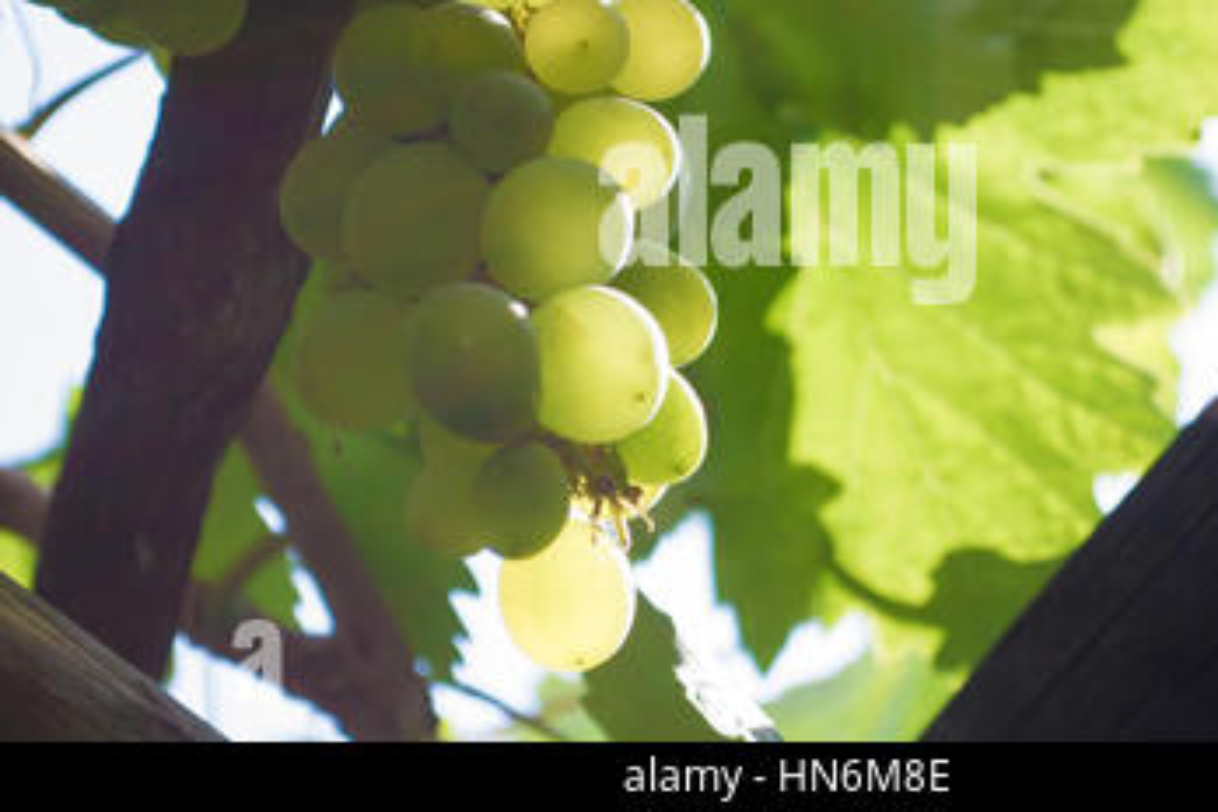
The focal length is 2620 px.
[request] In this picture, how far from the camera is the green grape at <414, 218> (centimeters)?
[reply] 29.8
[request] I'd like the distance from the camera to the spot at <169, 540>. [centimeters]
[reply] 33.0
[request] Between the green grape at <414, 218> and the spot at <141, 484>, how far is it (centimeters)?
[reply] 5.7
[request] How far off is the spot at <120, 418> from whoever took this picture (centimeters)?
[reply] 32.3
